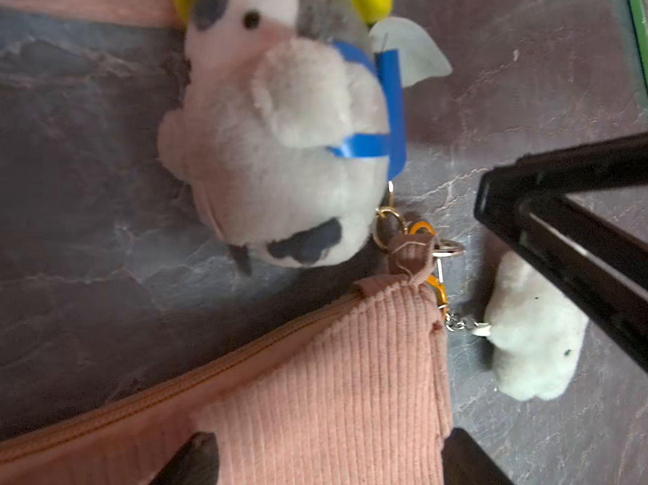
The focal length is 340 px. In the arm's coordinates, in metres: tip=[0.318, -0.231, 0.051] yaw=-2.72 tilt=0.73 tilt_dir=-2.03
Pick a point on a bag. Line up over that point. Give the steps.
Bag: pixel (294, 363)
Spot straight below the gripper: (283, 406)
Error right in the image ≈ 0.004 m
Error up in the image ≈ 0.015 m
Image right, in the arm's axes = (cos(yaw), sin(yaw)) = (cos(-2.72), sin(-2.72)) = (-0.912, -0.409)
Image up, in the arm's axes = (-sin(yaw), cos(yaw)) = (0.409, -0.912)
Move = error right * image right + error up * image up = 0.004 * (-0.912, -0.409) + 0.015 * (0.409, -0.912) = (0.002, -0.015) m
Goal = tip + move = (0.318, -0.231) + (0.002, -0.015) = (0.320, -0.246) m
Length of the move = sqrt(0.002^2 + (-0.015)^2) = 0.015 m
Lined up before the move (within 0.02 m)? 0.015 < 0.02, so yes
